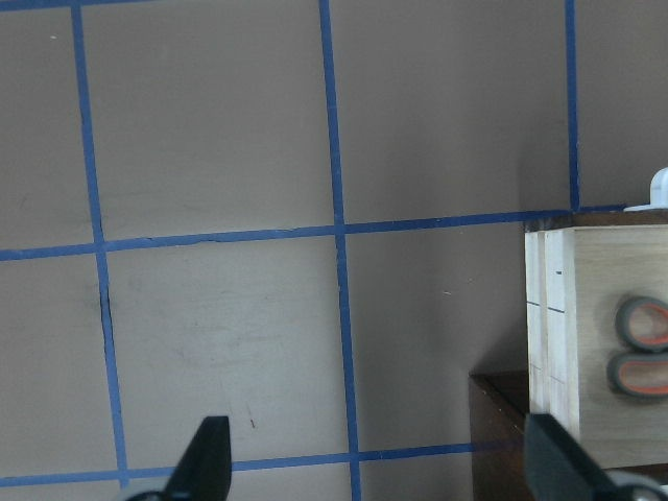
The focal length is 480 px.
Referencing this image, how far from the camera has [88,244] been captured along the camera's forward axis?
0.483 metres

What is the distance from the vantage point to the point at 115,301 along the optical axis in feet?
1.601

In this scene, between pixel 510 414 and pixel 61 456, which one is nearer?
pixel 510 414

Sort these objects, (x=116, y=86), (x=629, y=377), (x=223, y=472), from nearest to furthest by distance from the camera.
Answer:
(x=223, y=472) → (x=629, y=377) → (x=116, y=86)

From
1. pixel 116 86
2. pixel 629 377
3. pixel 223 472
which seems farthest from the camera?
pixel 116 86

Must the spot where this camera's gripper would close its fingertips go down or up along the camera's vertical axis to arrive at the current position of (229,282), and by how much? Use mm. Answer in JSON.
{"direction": "up", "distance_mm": 25}

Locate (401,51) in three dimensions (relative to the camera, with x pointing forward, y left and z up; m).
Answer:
(0.478, -0.062, 0.196)

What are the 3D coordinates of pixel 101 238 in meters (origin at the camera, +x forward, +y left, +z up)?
(0.483, 0.237, 0.011)

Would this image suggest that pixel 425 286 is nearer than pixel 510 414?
No

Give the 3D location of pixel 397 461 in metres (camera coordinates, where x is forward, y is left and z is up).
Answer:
(0.507, -0.061, -0.223)

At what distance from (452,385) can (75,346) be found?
15.29 inches

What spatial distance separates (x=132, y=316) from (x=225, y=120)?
219 millimetres

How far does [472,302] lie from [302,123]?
0.822ft

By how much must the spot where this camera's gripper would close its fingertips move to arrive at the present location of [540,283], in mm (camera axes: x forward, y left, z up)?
(204, -140, 33)

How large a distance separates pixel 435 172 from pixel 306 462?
32.9cm

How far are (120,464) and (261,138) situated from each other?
367mm

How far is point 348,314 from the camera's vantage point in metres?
0.495

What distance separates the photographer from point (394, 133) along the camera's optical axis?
1.585 ft

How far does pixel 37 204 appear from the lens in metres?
0.480

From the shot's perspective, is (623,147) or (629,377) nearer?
(629,377)

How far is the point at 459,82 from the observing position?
18.95 inches

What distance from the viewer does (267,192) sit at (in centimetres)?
48.4

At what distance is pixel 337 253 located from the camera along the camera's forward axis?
490 millimetres

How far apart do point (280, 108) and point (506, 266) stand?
0.280 meters

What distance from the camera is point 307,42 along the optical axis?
0.475 metres

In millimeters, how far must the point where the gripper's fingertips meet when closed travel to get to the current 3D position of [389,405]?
360

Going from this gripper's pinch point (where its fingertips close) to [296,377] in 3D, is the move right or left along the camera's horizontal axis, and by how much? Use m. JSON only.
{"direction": "left", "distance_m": 0.055}
